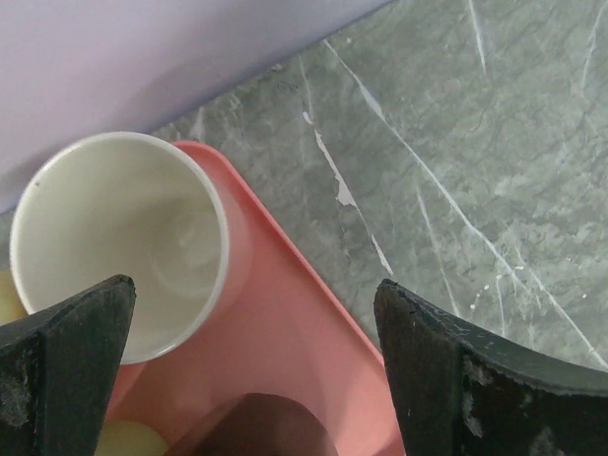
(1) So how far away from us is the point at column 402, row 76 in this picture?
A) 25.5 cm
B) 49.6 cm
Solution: A)
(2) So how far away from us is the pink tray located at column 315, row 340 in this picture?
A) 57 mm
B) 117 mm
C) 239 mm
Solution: C)
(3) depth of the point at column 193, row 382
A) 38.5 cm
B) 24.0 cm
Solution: B)
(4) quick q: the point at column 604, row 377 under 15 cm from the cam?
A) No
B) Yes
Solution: B)
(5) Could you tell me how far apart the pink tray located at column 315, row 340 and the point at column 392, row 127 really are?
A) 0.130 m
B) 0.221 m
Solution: A)
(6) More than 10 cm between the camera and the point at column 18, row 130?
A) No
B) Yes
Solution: B)
